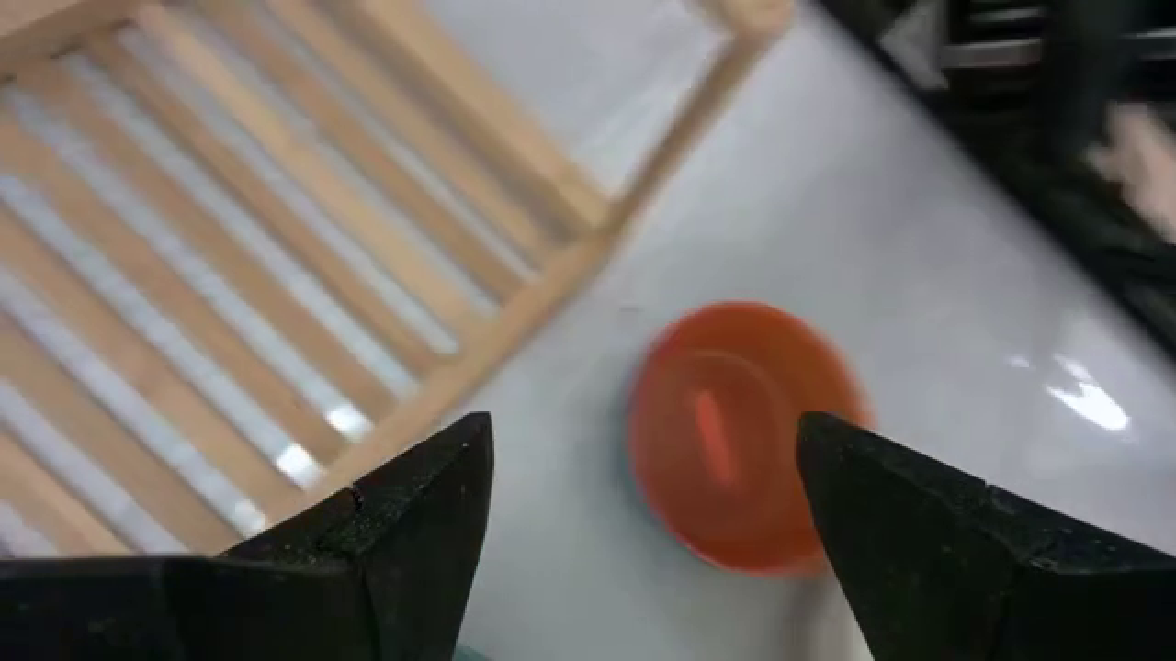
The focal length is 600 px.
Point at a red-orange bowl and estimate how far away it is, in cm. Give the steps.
Location: (746, 432)
Endpoints: (704, 558), (780, 308)
Apparent size = sqrt((780 - 704)^2 + (558 - 308)^2) = 261 px
Real size ≈ 12.8 cm
Distance from the camera = focal length * real size / apparent size = 600 * 12.8 / 261 = 29.4 cm
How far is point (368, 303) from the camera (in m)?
0.270
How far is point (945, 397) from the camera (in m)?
0.355
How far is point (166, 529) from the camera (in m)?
0.225
